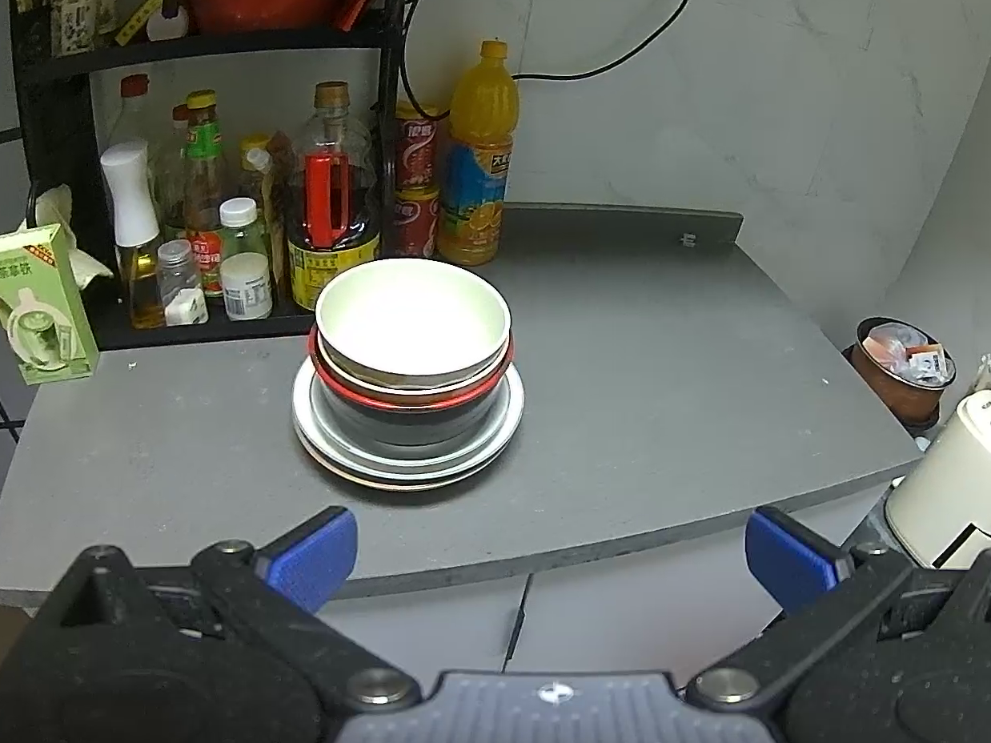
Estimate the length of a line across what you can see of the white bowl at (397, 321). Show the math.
Physical span ≈ 14.7 cm
Edge pixels: (316, 323), (510, 323)
Span in the image = 510 - 316 = 194 px
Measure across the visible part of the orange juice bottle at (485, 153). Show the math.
Physical span ≈ 7.0 cm
Edge pixels: (450, 150), (510, 156)
Span in the image = √((510 - 450)² + (156 - 150)²) = 60 px
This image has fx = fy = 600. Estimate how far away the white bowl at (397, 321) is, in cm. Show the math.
Depth = focal length · physical span / span in the image = 600 · 14.7 / 194 = 45.5 cm
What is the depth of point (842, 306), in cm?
118.9
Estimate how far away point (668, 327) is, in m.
0.712
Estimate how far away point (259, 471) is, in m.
0.445
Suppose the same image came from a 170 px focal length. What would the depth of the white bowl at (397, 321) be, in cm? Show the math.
Depth = focal length · physical span / span in the image = 170 · 14.7 / 194 = 12.9 cm
